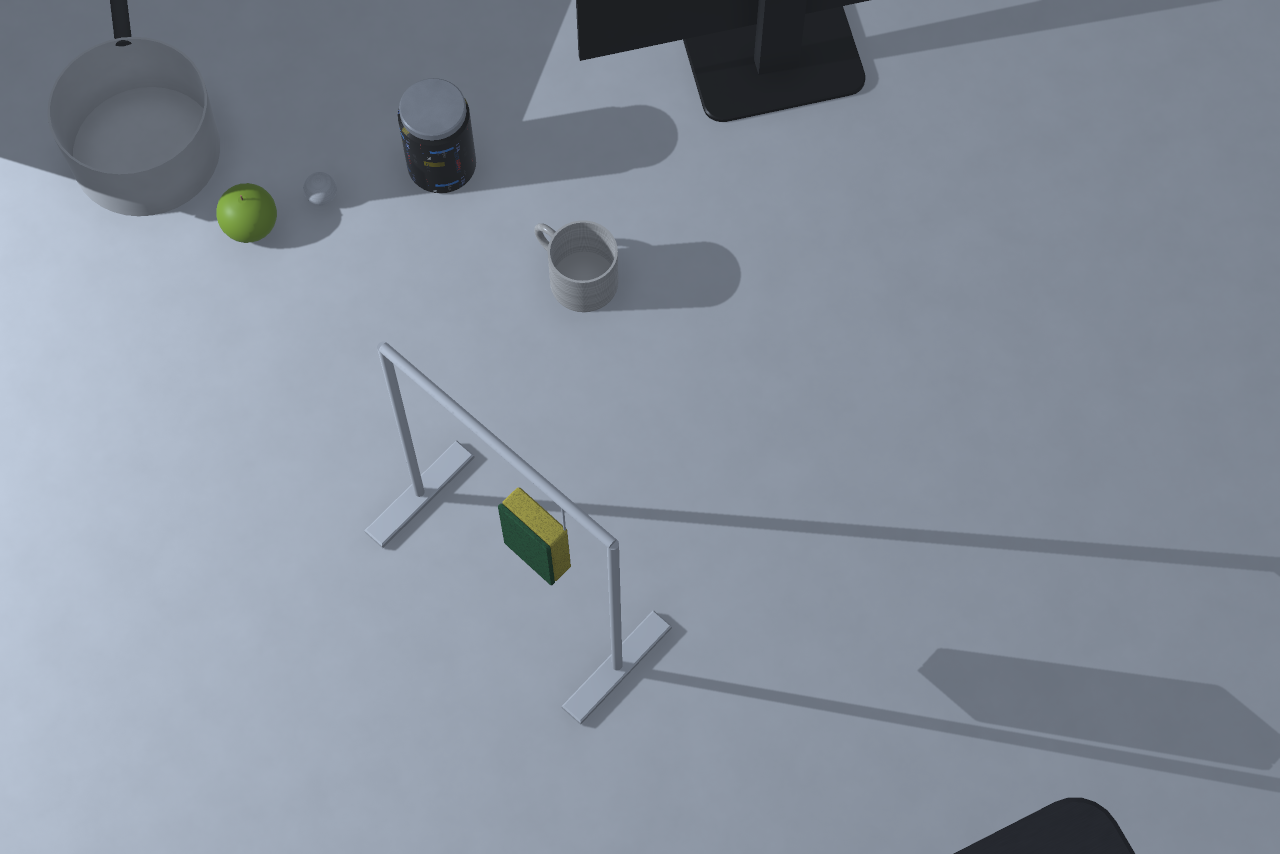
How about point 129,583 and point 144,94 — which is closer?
point 129,583

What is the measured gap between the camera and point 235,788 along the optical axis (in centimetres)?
260.5

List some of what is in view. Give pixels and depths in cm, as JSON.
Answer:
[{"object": "sponge", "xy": [534, 535], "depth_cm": 235.9}]

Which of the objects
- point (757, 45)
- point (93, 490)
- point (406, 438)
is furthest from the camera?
point (757, 45)

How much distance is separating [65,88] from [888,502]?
116.6cm

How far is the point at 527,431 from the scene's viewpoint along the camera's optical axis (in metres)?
2.780

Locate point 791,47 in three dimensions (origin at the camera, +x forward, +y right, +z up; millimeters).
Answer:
(2925, 197, 493)

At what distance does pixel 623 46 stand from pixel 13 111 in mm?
810

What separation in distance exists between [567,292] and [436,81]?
310mm

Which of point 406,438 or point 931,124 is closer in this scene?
point 406,438

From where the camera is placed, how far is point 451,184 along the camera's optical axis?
288.8 cm

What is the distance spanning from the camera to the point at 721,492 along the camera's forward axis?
9.016 ft

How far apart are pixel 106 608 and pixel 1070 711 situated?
1.150 metres

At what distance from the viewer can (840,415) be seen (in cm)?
278.8

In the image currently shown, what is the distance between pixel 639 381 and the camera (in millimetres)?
2806

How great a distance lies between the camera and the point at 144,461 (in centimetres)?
276.5

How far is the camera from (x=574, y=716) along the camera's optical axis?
103.43 inches

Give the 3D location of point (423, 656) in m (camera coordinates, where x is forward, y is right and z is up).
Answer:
(2.667, -0.257, -0.272)
